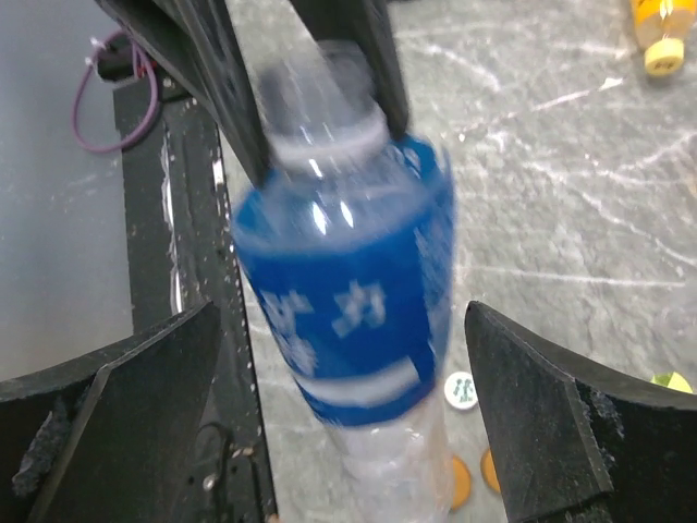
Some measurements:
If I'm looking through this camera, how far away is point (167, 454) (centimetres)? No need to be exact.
~11 cm
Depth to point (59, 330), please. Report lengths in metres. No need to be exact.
~0.44 m
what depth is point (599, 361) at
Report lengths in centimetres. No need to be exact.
~35 cm
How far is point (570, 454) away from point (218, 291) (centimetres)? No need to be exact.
~40 cm
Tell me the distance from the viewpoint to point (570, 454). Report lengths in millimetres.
~74 mm
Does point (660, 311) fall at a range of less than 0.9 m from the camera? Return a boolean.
True
